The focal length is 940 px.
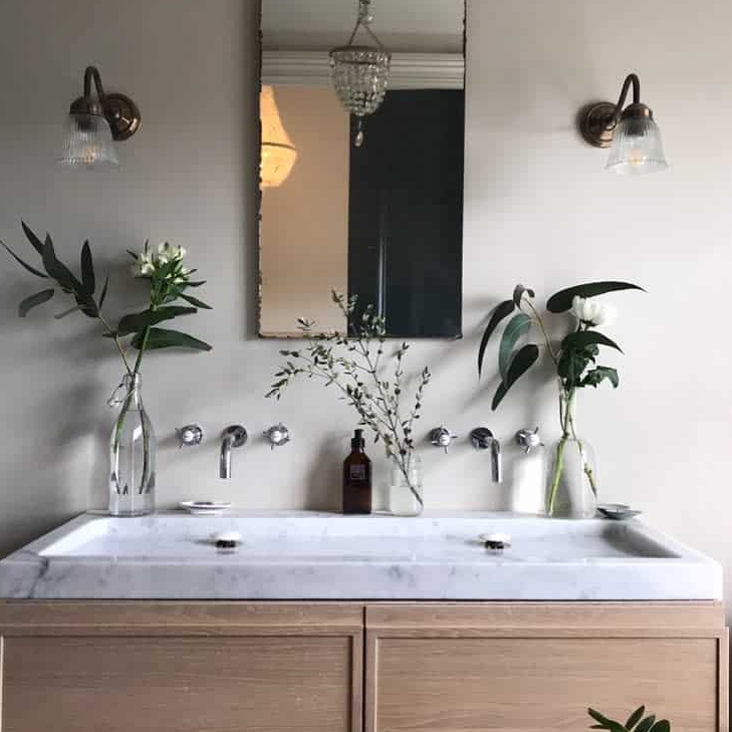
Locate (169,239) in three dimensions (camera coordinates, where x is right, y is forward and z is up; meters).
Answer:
(-0.43, 2.06, 0.28)

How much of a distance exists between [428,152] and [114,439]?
0.91 meters

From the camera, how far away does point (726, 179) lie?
208 centimetres

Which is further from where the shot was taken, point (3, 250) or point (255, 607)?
point (3, 250)

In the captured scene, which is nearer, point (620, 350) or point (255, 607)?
point (255, 607)

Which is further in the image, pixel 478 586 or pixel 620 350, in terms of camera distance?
pixel 620 350

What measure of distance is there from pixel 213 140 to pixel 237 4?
304 mm

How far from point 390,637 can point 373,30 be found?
1289 millimetres

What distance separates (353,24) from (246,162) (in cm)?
38

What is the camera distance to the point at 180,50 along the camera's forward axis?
2.06 meters

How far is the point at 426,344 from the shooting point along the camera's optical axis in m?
2.07

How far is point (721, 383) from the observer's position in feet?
6.80

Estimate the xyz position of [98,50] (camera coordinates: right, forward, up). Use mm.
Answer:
(-587, 2056, 693)

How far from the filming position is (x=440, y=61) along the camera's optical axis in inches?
80.8

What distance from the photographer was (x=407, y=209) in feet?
6.72

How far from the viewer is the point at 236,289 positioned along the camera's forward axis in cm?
207

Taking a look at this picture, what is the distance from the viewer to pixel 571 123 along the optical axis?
6.81 feet

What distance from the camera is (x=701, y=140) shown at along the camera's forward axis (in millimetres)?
2079

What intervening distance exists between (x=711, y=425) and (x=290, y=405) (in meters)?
0.93

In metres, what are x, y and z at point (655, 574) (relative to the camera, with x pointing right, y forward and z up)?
(0.48, 1.57, -0.35)

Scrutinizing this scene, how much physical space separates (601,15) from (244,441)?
1.23 metres
